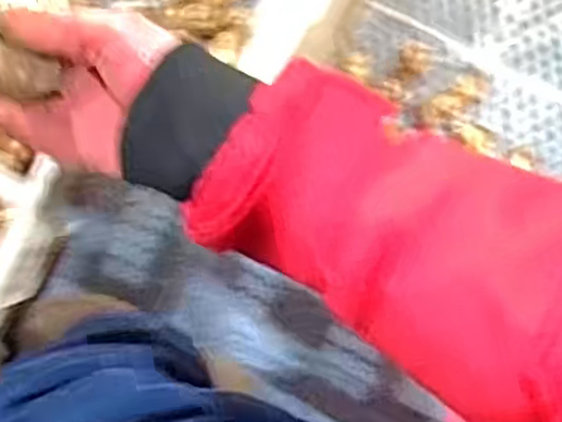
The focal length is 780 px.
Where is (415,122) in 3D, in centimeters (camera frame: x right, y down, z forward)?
(13.5, -8.8, 80.2)

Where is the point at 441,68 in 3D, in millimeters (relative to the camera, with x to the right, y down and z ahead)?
(161, -142, 802)

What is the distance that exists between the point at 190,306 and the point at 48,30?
0.475m

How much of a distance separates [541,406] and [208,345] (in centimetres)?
51.4

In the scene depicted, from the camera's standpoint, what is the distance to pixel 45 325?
795 millimetres

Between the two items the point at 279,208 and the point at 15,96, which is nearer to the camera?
the point at 279,208

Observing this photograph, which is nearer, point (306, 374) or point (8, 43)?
point (8, 43)

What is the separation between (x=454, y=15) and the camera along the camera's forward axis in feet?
2.687

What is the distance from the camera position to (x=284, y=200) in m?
0.348

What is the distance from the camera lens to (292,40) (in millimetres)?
675

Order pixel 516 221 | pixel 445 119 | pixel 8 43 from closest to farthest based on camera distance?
pixel 516 221
pixel 8 43
pixel 445 119

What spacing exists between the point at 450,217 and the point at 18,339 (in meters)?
0.577

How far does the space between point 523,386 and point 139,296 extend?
534 mm

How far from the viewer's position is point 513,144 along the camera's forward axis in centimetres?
81.3

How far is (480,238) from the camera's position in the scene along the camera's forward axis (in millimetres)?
327

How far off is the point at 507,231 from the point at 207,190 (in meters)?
0.129

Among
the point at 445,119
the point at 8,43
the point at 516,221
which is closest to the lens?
the point at 516,221

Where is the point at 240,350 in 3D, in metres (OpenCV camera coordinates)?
(-0.043, 0.146, 0.806)

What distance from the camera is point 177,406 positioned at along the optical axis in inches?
14.25

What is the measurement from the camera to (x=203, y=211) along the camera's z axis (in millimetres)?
358

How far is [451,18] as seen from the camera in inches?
32.22

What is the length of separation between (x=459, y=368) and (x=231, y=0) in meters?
0.546
